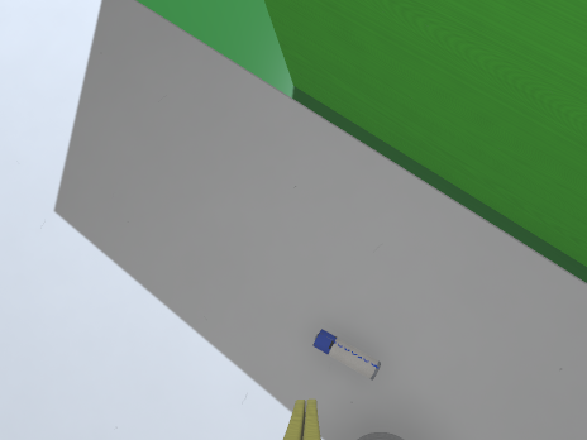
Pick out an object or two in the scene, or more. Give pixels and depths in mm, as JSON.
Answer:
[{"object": "battery", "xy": [347, 354], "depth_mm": 253}]

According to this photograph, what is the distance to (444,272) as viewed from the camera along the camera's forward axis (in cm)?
26.4

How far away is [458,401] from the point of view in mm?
244

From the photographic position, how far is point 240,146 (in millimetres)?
319

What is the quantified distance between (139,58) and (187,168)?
12.6 centimetres

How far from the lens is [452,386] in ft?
0.81

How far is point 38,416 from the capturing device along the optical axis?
306mm

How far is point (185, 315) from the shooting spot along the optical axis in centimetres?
29.8

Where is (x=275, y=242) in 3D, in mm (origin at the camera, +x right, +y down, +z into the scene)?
(-14, 18, 295)

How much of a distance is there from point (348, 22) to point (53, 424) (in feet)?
2.46

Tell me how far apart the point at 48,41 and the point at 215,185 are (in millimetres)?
241

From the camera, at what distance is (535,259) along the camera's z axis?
0.25 meters

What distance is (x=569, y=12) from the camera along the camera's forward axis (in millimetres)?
401

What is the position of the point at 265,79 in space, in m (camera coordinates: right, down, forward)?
(-0.089, -0.468, 1.208)
